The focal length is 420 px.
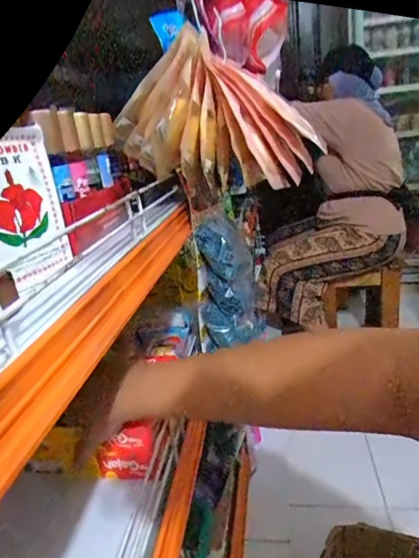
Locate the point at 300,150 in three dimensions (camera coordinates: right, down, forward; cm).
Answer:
(10.6, -15.0, 49.5)

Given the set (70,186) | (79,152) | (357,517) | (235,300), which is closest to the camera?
(70,186)

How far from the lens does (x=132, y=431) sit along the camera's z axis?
43.1 centimetres

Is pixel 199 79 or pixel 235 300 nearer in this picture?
pixel 199 79

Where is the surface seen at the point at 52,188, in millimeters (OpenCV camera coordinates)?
(-114, -66, 308)

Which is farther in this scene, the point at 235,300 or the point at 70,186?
the point at 235,300

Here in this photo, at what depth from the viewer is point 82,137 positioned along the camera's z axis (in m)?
0.409

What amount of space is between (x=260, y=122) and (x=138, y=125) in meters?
0.140

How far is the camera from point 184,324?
750mm

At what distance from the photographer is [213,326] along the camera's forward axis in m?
0.576

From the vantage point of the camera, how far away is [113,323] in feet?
0.985

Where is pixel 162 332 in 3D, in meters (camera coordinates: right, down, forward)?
(-0.082, 0.093, 0.734)

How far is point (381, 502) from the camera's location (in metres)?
1.099

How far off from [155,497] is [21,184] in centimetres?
31.2

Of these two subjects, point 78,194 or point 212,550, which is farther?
point 212,550

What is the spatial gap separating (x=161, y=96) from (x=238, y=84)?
8.7 cm

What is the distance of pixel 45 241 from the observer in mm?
305

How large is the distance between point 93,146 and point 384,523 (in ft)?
3.849

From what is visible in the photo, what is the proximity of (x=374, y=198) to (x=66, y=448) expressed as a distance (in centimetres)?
148.0

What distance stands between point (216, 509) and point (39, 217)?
1.825ft

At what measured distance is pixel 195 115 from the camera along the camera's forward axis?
1.549ft

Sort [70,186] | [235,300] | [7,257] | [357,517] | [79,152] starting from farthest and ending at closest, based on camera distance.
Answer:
[357,517], [235,300], [79,152], [70,186], [7,257]

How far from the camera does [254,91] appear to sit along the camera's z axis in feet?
1.515
